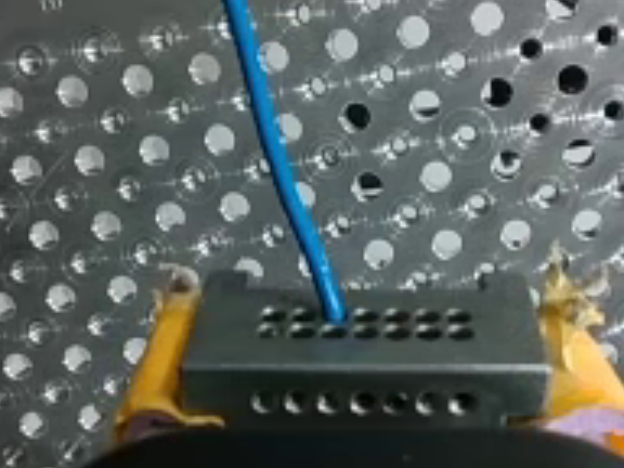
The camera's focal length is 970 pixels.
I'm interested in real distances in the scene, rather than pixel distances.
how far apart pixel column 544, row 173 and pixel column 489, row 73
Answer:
3.2 cm
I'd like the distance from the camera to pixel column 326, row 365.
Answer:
11.0 cm
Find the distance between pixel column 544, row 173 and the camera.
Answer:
27.0 cm
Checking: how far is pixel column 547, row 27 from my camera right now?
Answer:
26.1 cm
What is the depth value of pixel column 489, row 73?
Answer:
26.6 cm
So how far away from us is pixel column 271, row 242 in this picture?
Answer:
28.9 cm
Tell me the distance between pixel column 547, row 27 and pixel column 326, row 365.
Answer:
17.7 cm
